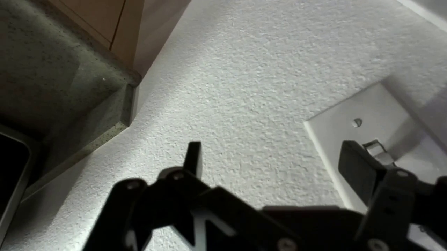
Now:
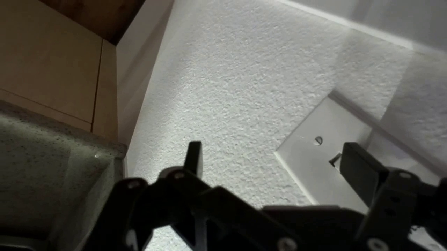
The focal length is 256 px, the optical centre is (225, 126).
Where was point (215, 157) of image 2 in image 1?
[237, 110]
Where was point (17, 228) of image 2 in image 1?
[16, 122]
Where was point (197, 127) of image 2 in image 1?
[224, 77]
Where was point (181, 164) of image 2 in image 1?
[199, 108]
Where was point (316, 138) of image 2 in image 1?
[355, 120]
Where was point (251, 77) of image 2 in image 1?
[297, 43]
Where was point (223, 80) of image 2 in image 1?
[265, 38]
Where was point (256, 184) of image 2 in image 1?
[276, 147]
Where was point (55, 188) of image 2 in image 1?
[62, 95]
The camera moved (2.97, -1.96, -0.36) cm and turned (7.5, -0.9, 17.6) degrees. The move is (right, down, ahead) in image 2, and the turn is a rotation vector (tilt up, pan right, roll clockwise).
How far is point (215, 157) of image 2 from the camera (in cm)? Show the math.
Match in image 1: (237, 110)
Lens distortion: small
Corrected for the turn = (237, 110) rotated by (-7.5, 0.9, -17.6) degrees = (241, 140)
Parallax in x = 241 − 215 = 26 px
Pixels from centre = 241 − 225 = 16 px
Depth = (focal length × move right − pixels from centre × move ahead) / parallax = (256 × 2.97 − 16 × (-0.36)) / 26 = (760.32 − (-5.76)) / 26 = 766.08 / 26 = 29.5 cm
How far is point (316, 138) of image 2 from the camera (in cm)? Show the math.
Match in image 1: (355, 120)
Lens distortion: small
Corrected for the turn = (355, 120) rotated by (-7.5, 0.9, -17.6) degrees = (357, 113)
Parallax in x = 357 − 316 = 41 px
Pixels from centre = 357 − 225 = 132 px
Depth = (focal length × move right − pixels from centre × move ahead) / parallax = (256 × 2.97 − 132 × (-0.36)) / 41 = (760.32 − (-47.52)) / 41 = 807.84 / 41 = 19.7 cm
